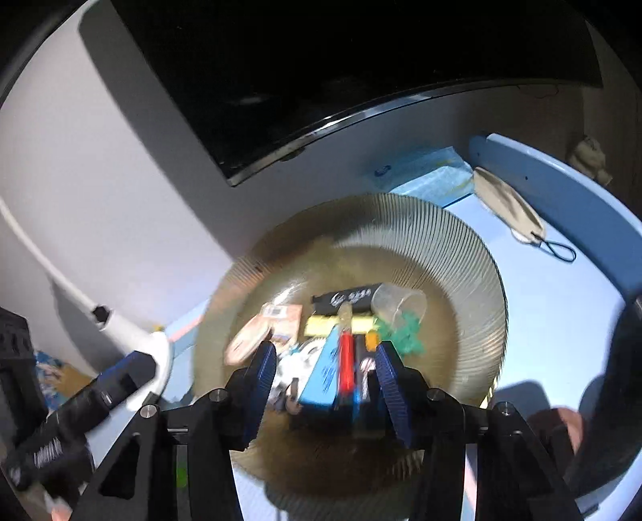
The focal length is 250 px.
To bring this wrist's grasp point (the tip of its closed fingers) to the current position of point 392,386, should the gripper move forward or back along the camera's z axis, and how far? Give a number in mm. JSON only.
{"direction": "back", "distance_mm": 44}

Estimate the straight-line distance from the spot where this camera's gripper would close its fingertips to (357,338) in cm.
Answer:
8.4

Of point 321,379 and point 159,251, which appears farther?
point 159,251

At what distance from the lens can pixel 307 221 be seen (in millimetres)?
279

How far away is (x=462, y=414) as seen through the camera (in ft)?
0.202

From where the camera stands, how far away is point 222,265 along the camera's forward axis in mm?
374

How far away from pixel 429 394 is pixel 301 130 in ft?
0.692

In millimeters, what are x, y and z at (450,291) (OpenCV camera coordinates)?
(116, 8, 204)

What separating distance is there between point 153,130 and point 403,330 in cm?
36.4

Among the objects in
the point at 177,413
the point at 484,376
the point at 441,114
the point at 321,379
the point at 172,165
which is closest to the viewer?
the point at 177,413

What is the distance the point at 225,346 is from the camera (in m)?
0.245

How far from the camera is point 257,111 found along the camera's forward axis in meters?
0.165

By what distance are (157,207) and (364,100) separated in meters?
0.293

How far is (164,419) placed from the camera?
66 millimetres

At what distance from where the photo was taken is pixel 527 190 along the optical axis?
23.3 cm

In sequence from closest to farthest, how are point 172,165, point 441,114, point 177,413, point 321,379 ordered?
point 177,413, point 321,379, point 172,165, point 441,114

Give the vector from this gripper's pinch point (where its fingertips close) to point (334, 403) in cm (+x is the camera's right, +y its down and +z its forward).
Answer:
(0.7, 5.1, 3.6)

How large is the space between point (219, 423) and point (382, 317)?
0.566 feet

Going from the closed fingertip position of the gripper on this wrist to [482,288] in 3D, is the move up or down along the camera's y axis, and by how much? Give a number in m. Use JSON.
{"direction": "up", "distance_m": 0.032}

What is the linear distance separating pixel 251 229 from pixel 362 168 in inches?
7.39

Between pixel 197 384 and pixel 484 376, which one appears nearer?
pixel 484 376

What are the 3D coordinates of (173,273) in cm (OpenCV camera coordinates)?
(-24.4, -1.6, 35.1)

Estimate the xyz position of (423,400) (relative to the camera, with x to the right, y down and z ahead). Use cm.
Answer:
(3.3, 3.9, 7.1)

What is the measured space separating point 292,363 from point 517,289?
234 millimetres

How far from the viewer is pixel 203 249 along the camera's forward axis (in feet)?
1.134

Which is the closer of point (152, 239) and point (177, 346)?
point (152, 239)

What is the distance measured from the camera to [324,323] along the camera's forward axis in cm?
24.8
